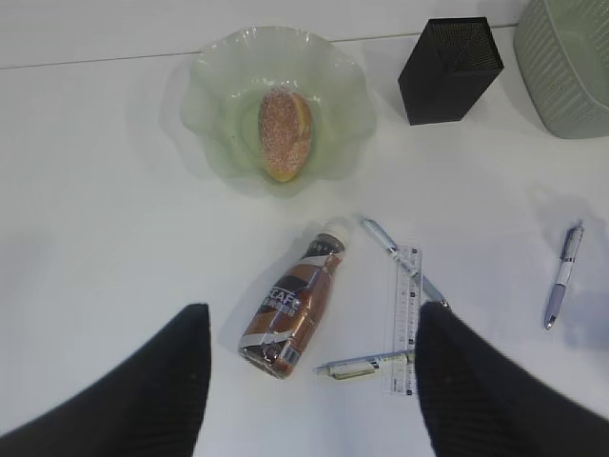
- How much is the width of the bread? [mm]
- Close to 58 mm.
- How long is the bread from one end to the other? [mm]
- 106 mm, roughly.
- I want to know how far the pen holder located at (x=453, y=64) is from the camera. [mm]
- Its depth is about 512 mm.
